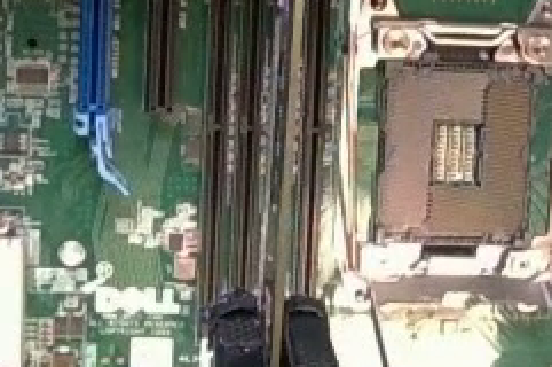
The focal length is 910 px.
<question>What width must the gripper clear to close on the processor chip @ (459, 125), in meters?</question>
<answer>approx. 0.048 m</answer>
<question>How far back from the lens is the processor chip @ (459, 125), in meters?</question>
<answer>approx. 0.288 m</answer>
